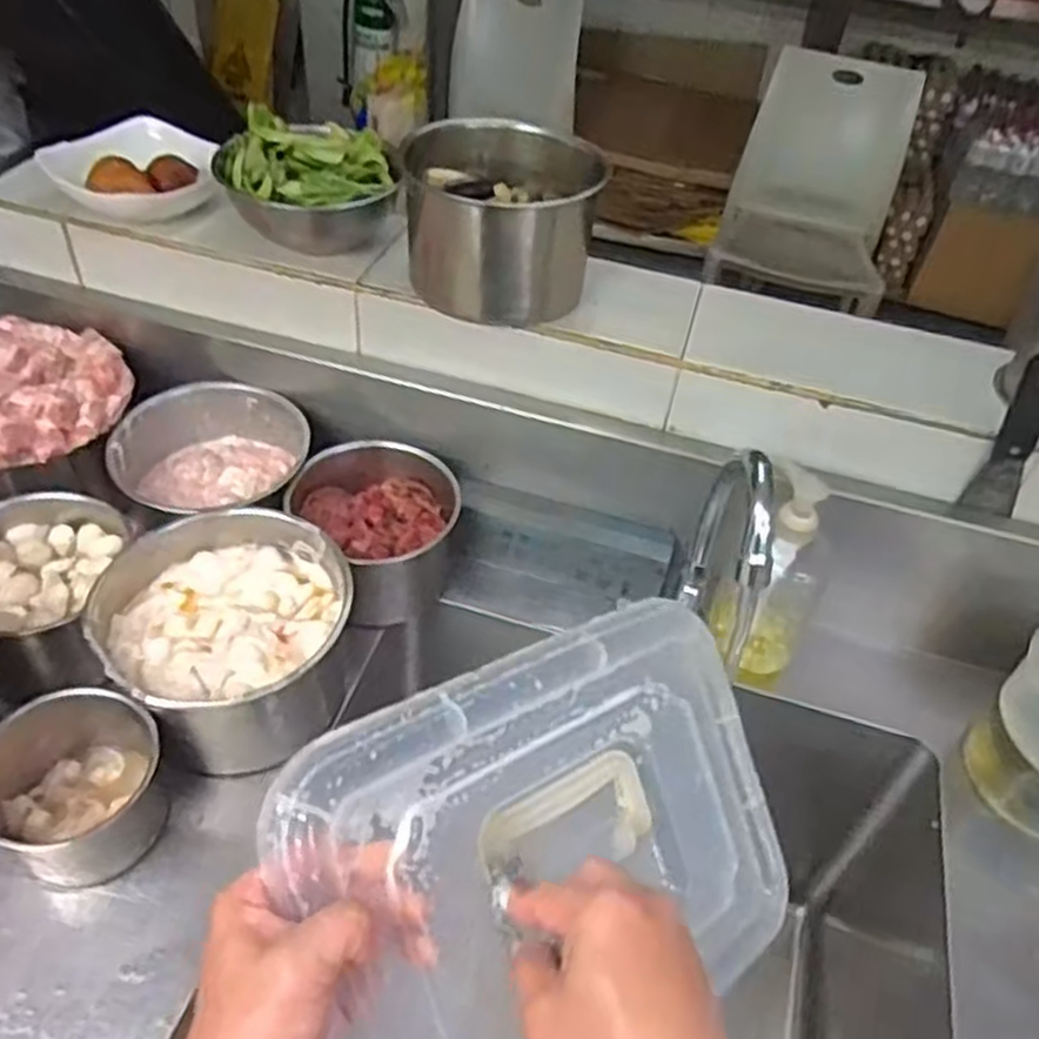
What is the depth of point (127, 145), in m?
0.747
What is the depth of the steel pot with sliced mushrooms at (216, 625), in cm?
69.4
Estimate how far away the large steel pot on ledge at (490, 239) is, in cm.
73.5
